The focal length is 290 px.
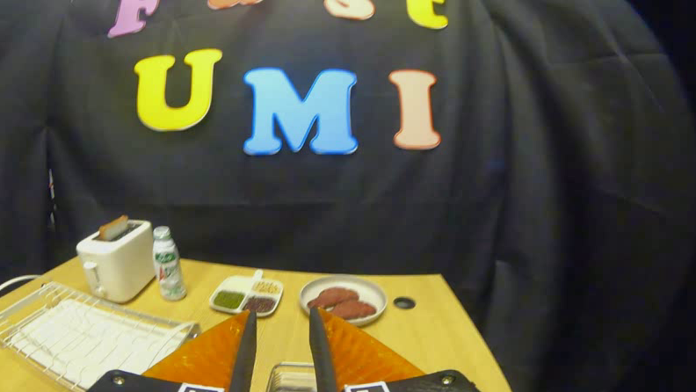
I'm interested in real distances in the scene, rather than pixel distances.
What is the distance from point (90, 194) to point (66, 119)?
351 mm

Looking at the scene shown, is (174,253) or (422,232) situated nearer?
(174,253)

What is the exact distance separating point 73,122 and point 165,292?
798 millimetres

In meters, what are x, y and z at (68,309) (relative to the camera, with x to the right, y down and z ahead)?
(-0.609, 0.304, 0.360)

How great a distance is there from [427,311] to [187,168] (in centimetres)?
83.1

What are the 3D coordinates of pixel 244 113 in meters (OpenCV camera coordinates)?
(-0.303, -0.291, 0.801)

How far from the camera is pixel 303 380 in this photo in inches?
14.55

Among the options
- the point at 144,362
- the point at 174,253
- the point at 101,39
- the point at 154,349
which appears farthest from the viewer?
the point at 101,39

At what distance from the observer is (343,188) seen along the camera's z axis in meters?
0.911

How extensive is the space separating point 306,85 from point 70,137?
2.876ft

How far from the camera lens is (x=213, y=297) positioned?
58.0 cm

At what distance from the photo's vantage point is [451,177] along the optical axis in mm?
945

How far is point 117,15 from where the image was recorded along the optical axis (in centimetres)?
59.1

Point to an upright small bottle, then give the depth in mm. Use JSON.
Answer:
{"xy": [169, 263], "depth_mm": 524}

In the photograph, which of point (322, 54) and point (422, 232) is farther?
point (422, 232)

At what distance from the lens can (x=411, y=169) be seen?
0.935 meters

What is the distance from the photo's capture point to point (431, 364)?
438 millimetres

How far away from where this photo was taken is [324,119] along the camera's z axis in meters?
0.856
